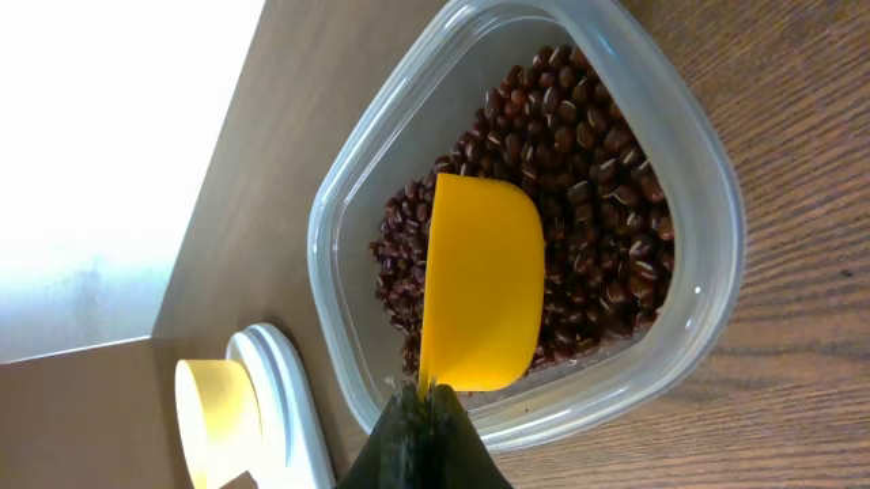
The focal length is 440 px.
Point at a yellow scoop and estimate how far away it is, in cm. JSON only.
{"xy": [484, 262], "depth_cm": 11.8}
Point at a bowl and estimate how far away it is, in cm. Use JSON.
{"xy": [484, 34], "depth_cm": 12.6}
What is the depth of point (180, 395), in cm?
42.8
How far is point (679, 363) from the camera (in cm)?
8.9
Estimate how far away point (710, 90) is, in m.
0.143
